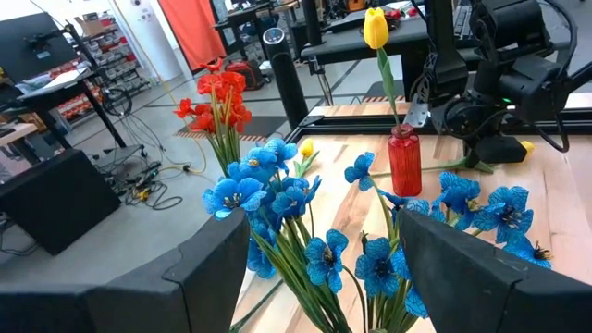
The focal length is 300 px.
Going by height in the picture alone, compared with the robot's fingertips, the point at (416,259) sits lower.
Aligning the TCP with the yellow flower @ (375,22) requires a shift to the right.
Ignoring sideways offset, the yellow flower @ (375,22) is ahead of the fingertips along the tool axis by 31 centimeters.
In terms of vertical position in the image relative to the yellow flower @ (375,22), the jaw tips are further down.
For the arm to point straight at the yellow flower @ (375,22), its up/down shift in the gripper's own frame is 10 centimeters up.
